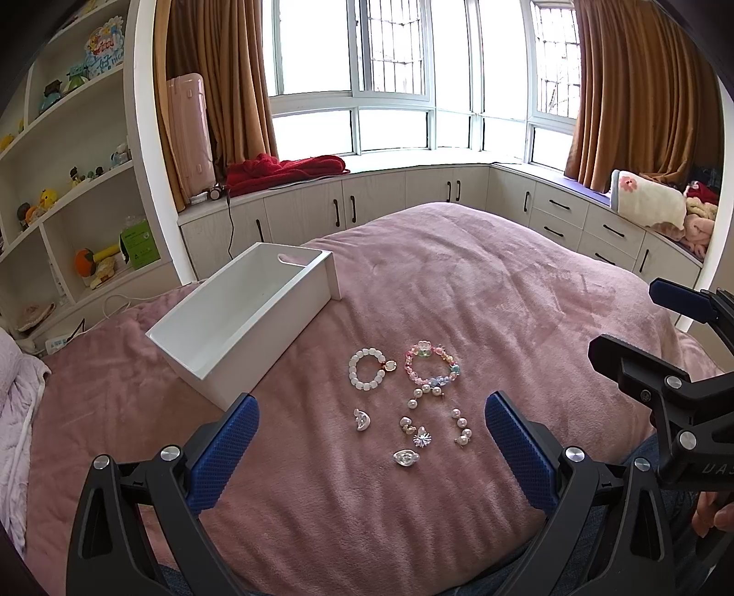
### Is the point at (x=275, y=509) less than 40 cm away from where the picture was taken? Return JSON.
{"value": true}

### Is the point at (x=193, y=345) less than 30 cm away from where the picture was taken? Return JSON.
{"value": false}

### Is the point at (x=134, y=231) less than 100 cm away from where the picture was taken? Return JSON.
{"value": true}

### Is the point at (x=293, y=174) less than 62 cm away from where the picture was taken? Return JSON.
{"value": false}

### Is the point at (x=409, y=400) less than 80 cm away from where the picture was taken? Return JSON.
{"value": true}

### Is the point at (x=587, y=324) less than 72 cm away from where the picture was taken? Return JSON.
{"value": true}

